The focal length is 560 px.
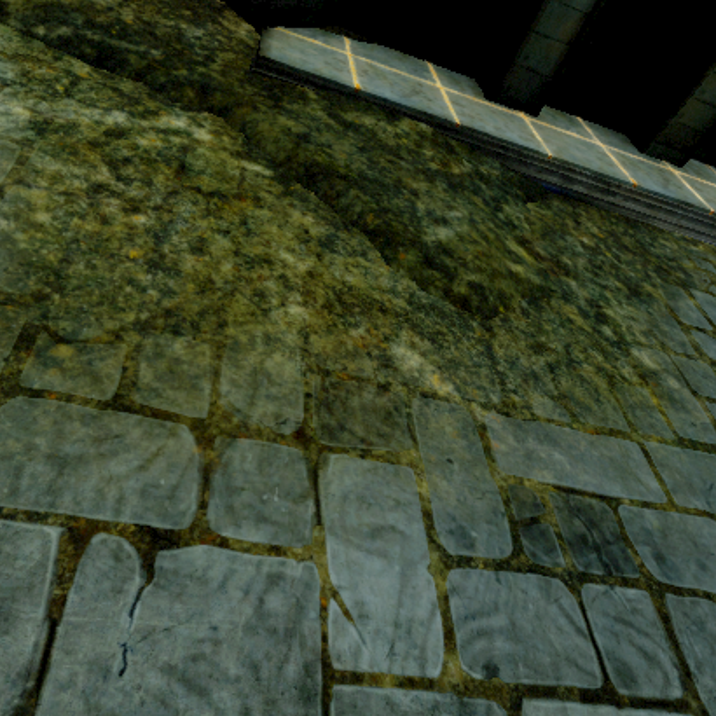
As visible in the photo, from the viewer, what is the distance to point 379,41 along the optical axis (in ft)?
21.1

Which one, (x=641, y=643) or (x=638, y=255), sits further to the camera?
(x=638, y=255)

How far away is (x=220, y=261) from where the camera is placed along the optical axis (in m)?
3.26

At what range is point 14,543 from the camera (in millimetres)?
1912

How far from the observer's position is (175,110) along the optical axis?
13.7 ft

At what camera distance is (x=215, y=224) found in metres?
3.44

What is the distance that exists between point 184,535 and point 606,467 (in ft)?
8.01

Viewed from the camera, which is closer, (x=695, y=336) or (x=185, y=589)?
(x=185, y=589)

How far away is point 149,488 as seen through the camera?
2.23m

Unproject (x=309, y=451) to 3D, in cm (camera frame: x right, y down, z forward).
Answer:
(-24, 42, 268)

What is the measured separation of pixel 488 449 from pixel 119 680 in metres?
2.02

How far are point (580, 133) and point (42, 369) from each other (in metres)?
6.82

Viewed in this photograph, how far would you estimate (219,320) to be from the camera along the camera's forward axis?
294 cm

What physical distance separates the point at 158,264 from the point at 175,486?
1.35 m

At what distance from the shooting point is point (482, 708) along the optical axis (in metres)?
2.28

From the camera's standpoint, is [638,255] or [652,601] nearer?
[652,601]

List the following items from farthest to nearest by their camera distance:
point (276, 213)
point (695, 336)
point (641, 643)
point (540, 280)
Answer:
point (695, 336)
point (540, 280)
point (276, 213)
point (641, 643)

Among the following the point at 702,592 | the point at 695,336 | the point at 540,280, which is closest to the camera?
the point at 702,592

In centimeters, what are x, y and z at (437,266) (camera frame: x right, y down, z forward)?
(56, -68, 405)

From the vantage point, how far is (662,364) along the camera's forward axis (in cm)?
451

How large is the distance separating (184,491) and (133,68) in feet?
12.1

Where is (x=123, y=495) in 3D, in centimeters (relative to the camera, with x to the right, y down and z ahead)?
(-92, 52, 218)

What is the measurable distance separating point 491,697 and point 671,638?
42.0 inches
